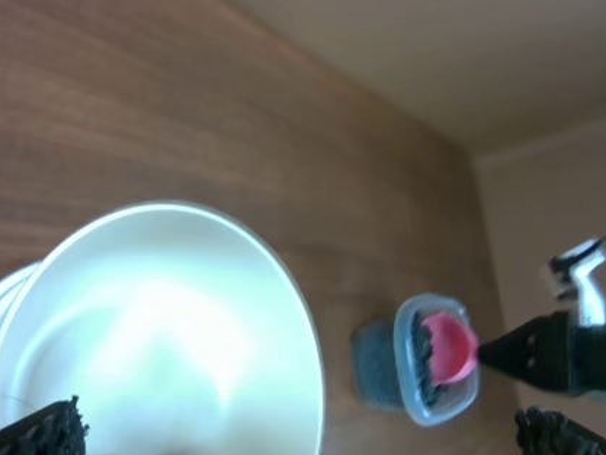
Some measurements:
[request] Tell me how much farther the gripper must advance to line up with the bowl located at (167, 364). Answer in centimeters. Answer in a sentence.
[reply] In the gripper's forward direction, the gap from the tips to the bowl located at (167, 364) measures 14.0 centimeters.
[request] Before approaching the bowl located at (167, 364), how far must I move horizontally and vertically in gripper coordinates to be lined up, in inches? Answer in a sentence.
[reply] To line the gripper up with the bowl located at (167, 364) in its own frame, it should move 3.2 inches left and 3.7 inches down.
